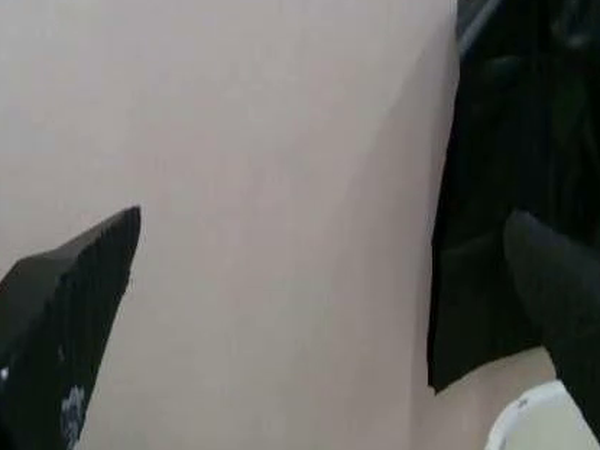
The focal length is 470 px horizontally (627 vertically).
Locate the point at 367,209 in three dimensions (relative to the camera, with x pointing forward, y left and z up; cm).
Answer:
(47.7, -6.9, 1.2)

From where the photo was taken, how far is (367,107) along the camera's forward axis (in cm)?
45.0

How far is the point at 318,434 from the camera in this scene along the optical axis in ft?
1.80

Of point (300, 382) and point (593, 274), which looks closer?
point (593, 274)

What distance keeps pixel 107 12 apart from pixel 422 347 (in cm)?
41.3

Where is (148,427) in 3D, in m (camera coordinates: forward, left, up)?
(0.544, 0.179, -0.179)

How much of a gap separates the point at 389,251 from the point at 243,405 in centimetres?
21.4

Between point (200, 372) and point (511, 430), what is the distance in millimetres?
322

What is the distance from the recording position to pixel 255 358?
0.52 meters

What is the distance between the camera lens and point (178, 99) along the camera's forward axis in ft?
1.46

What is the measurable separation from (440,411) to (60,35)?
1.641 ft

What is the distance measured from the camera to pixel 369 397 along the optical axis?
0.54 meters

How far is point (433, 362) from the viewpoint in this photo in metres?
0.45

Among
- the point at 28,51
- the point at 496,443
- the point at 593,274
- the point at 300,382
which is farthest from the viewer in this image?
the point at 300,382

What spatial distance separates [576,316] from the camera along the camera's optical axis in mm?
93

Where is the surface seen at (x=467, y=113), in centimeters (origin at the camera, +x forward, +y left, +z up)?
(38.7, -13.8, 6.8)

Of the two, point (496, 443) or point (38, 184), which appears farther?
point (38, 184)

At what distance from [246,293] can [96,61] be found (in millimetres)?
228

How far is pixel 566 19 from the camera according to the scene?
0.39 m

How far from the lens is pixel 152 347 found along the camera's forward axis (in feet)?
1.69

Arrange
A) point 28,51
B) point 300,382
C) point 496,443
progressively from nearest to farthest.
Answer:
point 496,443 < point 28,51 < point 300,382

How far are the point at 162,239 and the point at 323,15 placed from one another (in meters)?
0.23

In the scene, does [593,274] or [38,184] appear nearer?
[593,274]
